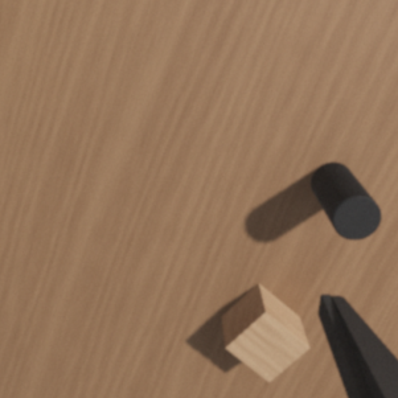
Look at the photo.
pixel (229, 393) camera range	38.1cm
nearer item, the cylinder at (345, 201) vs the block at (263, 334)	the cylinder
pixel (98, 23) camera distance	28.7cm
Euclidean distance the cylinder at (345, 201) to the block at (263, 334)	9.5cm
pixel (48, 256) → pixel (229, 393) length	14.5cm
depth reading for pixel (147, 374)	37.3cm
